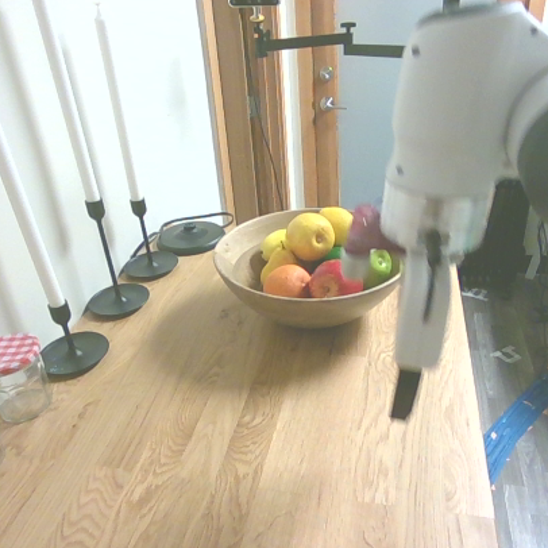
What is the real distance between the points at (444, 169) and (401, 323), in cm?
11.8
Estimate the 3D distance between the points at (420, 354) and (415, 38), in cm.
23.2
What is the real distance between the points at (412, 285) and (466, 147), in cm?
10.6
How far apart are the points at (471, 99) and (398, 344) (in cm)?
18.3
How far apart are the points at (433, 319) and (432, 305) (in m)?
0.013
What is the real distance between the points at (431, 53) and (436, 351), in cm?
21.4
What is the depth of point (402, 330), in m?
0.399
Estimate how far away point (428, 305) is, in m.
0.377
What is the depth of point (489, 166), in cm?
39.7
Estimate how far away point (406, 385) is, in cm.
47.4
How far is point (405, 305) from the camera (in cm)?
39.4
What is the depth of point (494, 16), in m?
0.352
